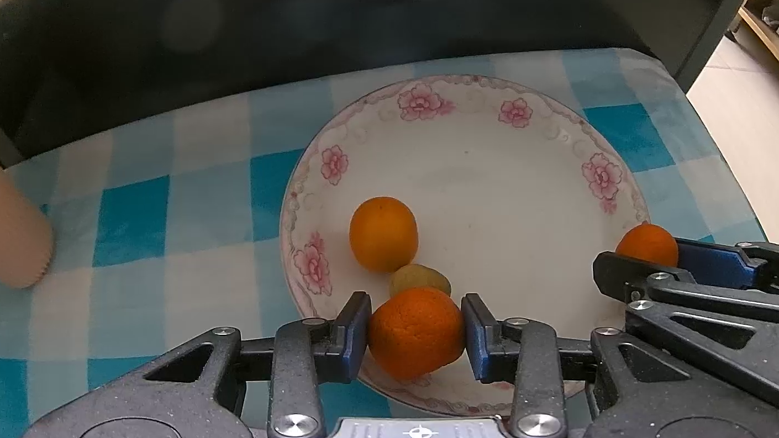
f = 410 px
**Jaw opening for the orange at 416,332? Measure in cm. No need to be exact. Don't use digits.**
Three centimetres.

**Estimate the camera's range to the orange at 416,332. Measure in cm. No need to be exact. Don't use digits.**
Thirteen centimetres.

